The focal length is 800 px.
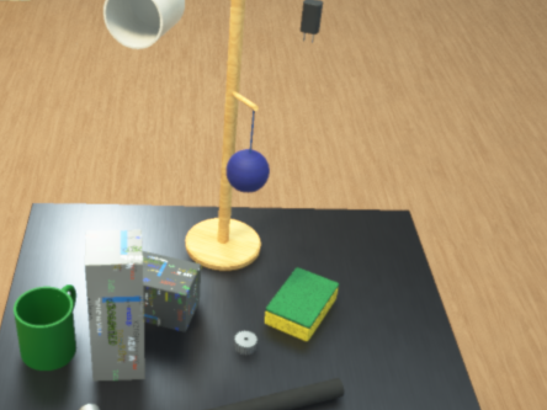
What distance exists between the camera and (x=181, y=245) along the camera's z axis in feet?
4.184

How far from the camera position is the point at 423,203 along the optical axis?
2.724 meters

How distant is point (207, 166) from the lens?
2794mm

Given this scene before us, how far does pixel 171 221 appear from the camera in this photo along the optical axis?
1324 millimetres

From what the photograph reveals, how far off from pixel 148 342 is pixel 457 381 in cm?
42.1

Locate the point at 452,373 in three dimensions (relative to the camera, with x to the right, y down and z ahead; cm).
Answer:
(24.1, 22.8, 111.3)

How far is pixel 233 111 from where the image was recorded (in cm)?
112.3

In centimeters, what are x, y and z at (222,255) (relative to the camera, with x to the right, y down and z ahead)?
(-7.9, 7.9, 124.4)

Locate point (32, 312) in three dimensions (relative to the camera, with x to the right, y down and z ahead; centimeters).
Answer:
(-32.9, 14.7, 106.5)

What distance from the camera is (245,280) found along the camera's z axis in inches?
48.18

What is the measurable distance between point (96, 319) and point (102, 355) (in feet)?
0.214

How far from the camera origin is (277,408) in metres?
1.011

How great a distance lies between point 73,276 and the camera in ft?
3.916

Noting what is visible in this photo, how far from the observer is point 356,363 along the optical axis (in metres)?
1.109
